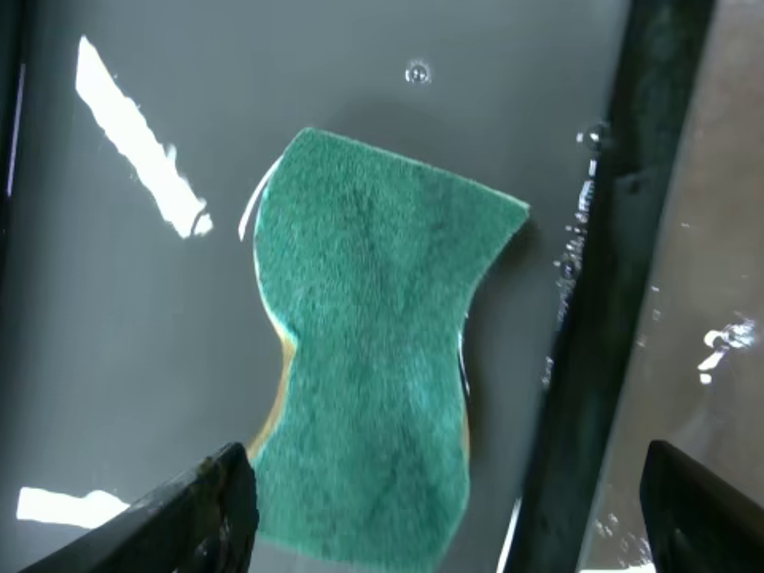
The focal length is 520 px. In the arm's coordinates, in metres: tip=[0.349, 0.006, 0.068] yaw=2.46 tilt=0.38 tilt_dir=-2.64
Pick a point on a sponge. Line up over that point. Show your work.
Sponge: at (378, 333)
Spot straight below the gripper: (420, 389)
Offset right in the image ≈ -0.011 m
Offset up in the image ≈ 0.017 m
Image right, in the arm's axes = (cos(yaw), sin(yaw)) = (cos(2.46), sin(2.46)) = (-0.777, 0.630)
Image up, in the arm's axes = (-sin(yaw), cos(yaw)) = (-0.630, -0.777)
Move = offset right × image right + offset up × image up = -0.011 × (-0.777, 0.630) + 0.017 × (-0.630, -0.777) = (-0.002, -0.020) m
New position = tip + move = (0.349, 0.006) + (-0.002, -0.020) = (0.347, -0.014) m
Distance to move = √((-0.002)² + (-0.020)²) = 0.02010 m
Lined up before the move (within 0.02 m)? 0.02010 ≥ 0.02, so no
